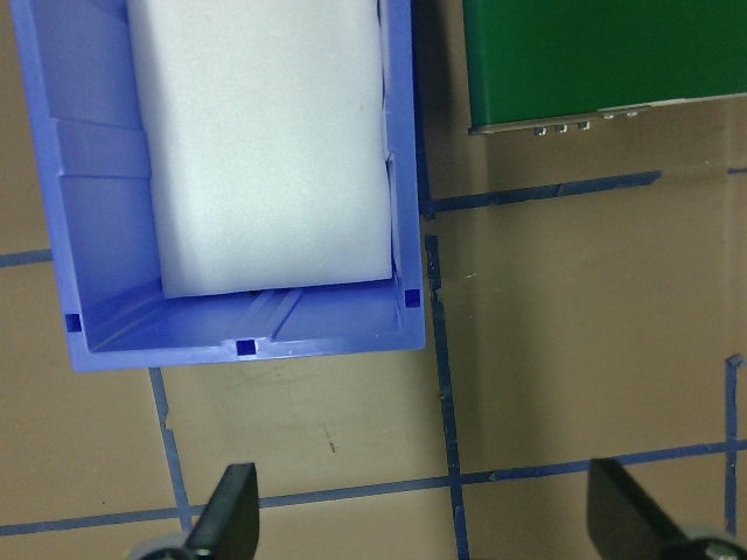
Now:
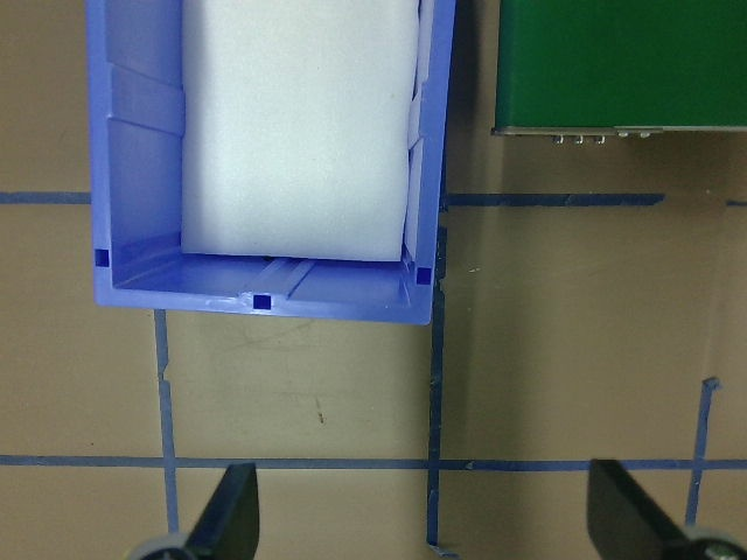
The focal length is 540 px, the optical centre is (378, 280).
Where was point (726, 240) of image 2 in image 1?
[732, 211]
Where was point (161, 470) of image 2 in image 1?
[177, 520]
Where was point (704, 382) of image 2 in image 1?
[727, 360]
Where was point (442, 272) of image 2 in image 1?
[438, 282]
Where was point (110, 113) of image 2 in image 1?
[61, 171]
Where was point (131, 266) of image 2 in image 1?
[107, 325]
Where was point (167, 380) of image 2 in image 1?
[170, 429]
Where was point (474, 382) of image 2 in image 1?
[486, 390]
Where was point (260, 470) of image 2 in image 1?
[277, 508]
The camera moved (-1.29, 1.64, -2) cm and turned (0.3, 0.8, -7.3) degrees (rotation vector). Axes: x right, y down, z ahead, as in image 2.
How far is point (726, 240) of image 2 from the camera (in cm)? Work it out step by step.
In image 1: (732, 211)
Lens distortion: small
Corrected for the turn = (732, 211) rotated by (-0.3, -0.8, 7.3) degrees = (727, 259)
Parallax in y = 259 - 240 = 19 px
Pixels from centre = 259 - 280 = -21 px
Depth = (focal length · move down - pixels from centre · move ahead) / parallax = (540 · 1.64 - (-21) · (-2)) / 19 = (885.6 - 42) / 19 = 843.6 / 19 = 44.4 cm
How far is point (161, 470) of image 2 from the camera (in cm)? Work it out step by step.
In image 1: (177, 520)
Lens distortion: small
Corrected for the turn = (177, 520) rotated by (-0.3, -0.8, 7.3) degrees = (139, 497)
Parallax in y = 497 - 470 = 27 px
Pixels from centre = 497 - 280 = 217 px
Depth = (focal length · move down - pixels from centre · move ahead) / parallax = (540 · 1.64 - 217 · (-2)) / 27 = (885.6 - (-434)) / 27 = 1319.6 / 27 = 48.9 cm
